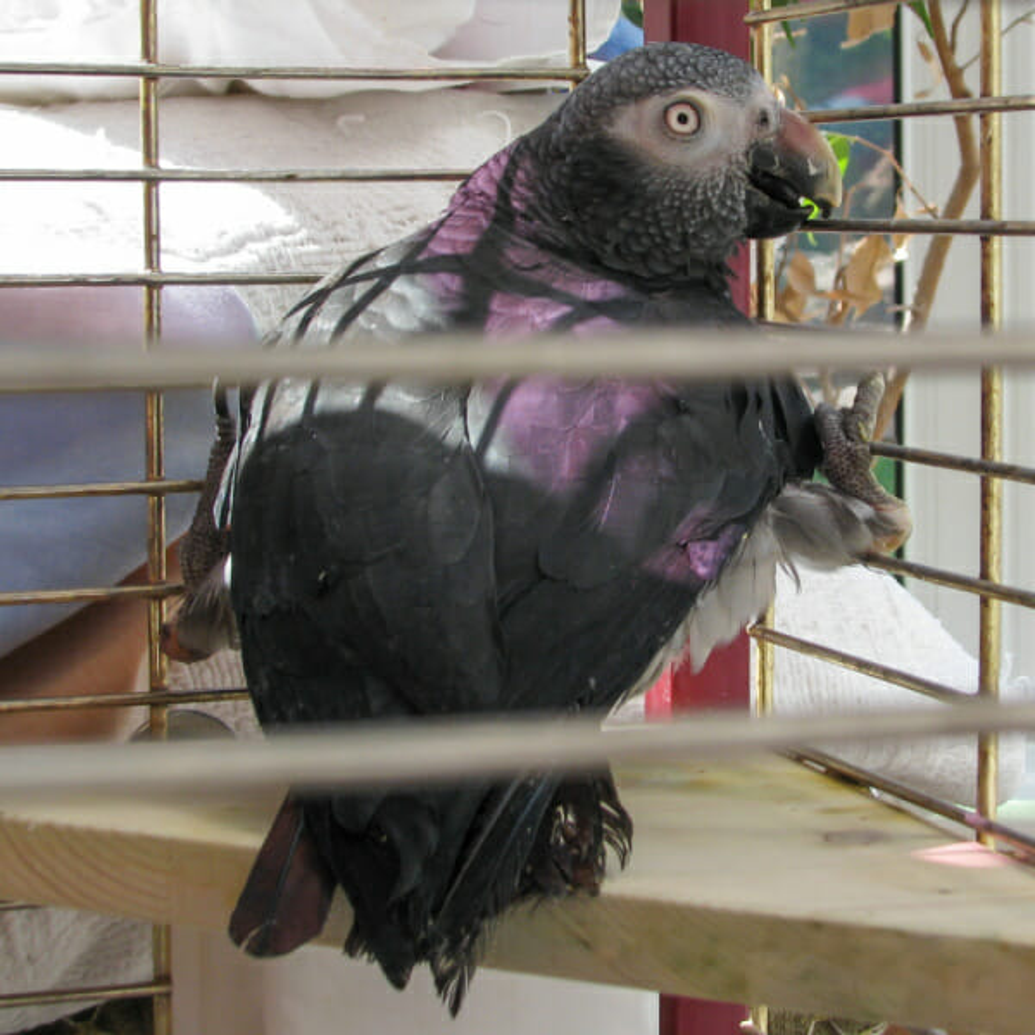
The width of the african grey parrot is fifteen centimetres.
The z-distance from the camera to the african grey parrot is fifty-one centimetres.
